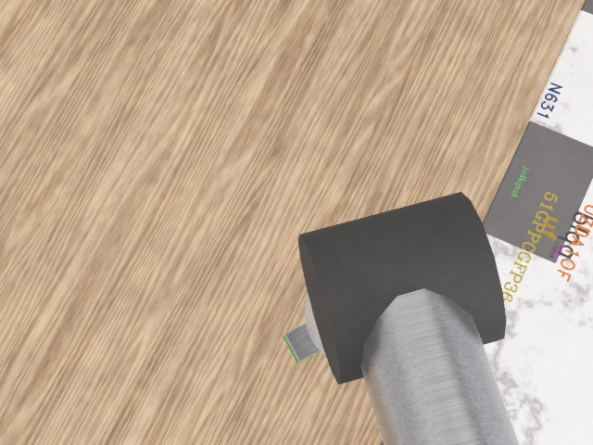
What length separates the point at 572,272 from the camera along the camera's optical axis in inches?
48.45

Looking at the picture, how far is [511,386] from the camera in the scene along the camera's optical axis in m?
1.193

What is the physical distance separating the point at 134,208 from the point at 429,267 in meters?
1.603

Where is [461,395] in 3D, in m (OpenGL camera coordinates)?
(0.075, -0.078, -0.641)

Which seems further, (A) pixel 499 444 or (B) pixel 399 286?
(B) pixel 399 286

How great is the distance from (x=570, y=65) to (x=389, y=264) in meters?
0.679

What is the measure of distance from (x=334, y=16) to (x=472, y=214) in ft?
5.637

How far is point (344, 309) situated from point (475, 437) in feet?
0.302

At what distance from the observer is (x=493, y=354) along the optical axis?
1.203 m

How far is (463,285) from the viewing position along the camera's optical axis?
68.2 cm

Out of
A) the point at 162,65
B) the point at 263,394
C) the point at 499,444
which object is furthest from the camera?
the point at 162,65

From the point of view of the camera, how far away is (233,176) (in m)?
2.269

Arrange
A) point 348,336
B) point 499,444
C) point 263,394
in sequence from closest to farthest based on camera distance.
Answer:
point 499,444 < point 348,336 < point 263,394

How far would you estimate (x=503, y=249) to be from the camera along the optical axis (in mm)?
1239

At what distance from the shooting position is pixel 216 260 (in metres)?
2.216

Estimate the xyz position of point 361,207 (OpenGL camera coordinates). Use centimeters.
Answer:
(10.4, 2.4, -224.7)

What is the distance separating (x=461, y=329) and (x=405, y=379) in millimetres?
39

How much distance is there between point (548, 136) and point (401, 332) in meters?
0.650

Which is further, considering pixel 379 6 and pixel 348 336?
pixel 379 6

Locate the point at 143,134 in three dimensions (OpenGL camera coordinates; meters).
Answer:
(-0.249, 0.142, -2.299)

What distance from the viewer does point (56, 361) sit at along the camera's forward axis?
84.94 inches

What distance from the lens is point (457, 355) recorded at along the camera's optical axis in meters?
0.657

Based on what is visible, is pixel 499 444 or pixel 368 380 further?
pixel 368 380
